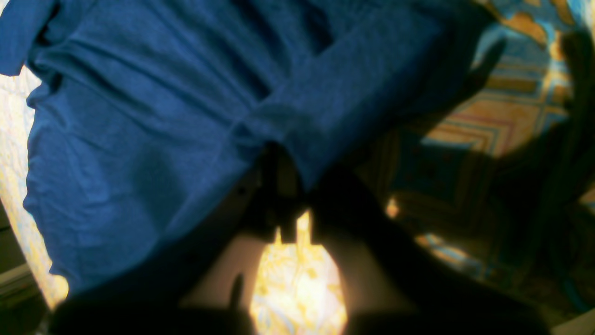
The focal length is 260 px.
Q: Estimate the camera's range to the cloth at (140, 116). (in millimetres) Format: JSON
A: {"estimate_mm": 198}
Q: Any idea how far the point at (329, 270) is from the cloth at (140, 116)? (in millimetres) Format: JSON
A: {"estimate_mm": 182}
Q: please estimate depth for the point at (456, 262)
(in millimetres) Format: JSON
A: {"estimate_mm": 122}
Q: Report the depth value at the point at (228, 110). (in millimetres) Format: JSON
A: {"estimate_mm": 155}
